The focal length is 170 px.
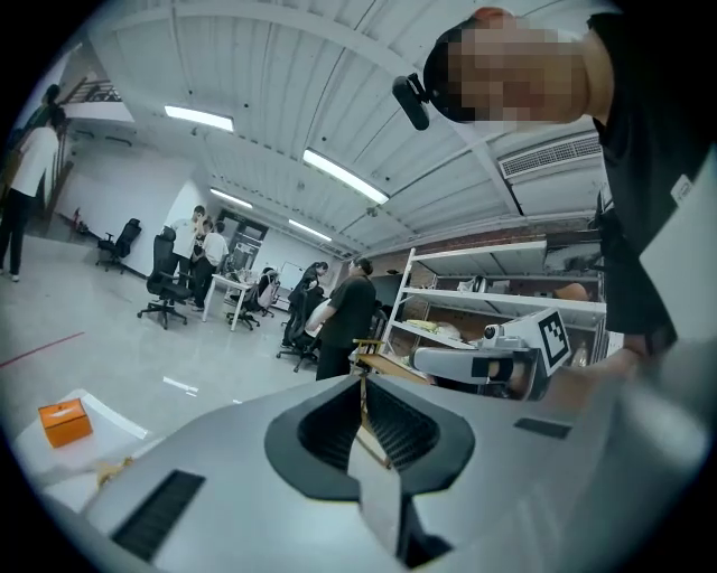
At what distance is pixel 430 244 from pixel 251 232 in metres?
4.897

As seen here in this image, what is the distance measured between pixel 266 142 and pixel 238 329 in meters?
3.033

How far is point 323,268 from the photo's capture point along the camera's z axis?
102.92 inches

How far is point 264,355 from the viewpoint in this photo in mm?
2039

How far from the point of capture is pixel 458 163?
1483 mm

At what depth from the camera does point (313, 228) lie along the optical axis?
419.4cm

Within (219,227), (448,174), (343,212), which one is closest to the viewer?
(448,174)

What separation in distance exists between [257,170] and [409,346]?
4.247 metres

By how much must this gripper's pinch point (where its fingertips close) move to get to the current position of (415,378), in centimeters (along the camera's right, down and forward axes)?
(39.7, 61.0, 102.3)

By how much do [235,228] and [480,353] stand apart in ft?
19.874

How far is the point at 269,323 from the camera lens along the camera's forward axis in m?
3.493

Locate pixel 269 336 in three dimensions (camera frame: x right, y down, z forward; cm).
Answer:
(-164.8, 85.4, 279.4)

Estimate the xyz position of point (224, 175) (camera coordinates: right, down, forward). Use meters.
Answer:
(-3.231, -2.734, 2.910)

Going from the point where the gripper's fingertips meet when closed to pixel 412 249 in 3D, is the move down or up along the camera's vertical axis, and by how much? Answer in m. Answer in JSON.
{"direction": "up", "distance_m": 0.583}

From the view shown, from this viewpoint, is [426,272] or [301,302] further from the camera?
[426,272]

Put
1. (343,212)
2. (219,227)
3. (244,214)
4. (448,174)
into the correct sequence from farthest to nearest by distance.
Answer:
(244,214) > (343,212) > (219,227) > (448,174)

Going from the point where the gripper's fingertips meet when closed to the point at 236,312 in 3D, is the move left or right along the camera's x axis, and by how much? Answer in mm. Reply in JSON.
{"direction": "left", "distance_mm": 1924}

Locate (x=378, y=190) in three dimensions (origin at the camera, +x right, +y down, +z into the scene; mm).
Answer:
(226, -1257, 1959)

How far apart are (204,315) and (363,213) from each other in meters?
3.381

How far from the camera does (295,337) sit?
2.063 metres

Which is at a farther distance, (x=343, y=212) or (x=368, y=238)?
(x=368, y=238)

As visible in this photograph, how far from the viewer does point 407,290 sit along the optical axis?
1946mm

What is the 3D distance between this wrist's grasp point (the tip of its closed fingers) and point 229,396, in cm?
164.7

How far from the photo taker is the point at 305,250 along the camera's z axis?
15.566ft

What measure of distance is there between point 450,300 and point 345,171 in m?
1.885

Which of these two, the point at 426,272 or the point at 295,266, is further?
the point at 295,266

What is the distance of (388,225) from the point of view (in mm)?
3335
